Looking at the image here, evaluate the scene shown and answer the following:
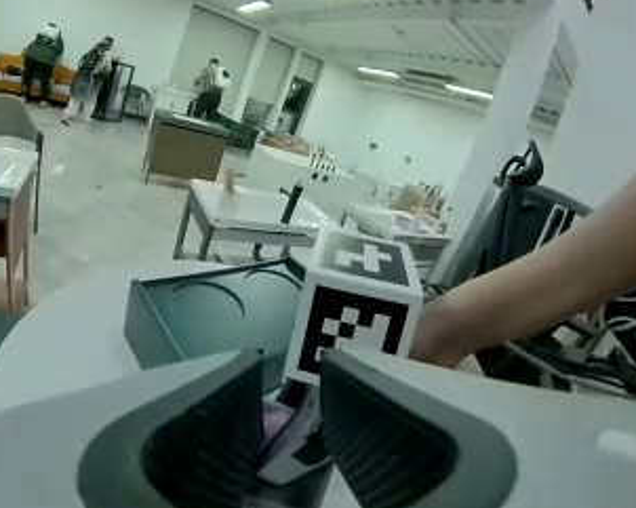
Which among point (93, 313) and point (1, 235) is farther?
point (1, 235)

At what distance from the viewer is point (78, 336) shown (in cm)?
30.1

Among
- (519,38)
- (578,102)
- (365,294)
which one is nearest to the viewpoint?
(365,294)

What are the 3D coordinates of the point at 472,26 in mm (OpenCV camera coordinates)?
(1829, -2491, 2868)

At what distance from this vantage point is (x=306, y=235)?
4.784ft

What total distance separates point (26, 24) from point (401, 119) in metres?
6.240

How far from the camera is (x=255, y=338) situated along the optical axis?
13.18 inches

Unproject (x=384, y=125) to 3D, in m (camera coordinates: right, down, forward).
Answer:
(1.063, -1.973, 4.650)

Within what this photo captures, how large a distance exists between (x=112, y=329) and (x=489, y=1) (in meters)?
3.688

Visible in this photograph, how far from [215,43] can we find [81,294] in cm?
517.7

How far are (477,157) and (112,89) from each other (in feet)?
17.427

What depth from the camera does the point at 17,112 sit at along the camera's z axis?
141.1 cm

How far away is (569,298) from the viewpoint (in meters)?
0.171

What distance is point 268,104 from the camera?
4.500 meters

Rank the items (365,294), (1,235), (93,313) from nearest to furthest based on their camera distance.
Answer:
(365,294) < (93,313) < (1,235)

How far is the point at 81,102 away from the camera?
364.8 cm

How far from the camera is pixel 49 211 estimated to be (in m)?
1.870

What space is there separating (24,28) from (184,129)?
12.505 ft

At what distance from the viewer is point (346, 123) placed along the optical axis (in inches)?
182.38

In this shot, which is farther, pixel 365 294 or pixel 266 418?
pixel 266 418

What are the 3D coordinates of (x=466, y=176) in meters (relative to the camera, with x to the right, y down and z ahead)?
(1.088, -0.537, 2.172)

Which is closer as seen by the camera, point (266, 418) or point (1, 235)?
point (266, 418)

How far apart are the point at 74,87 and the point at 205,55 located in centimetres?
208.4
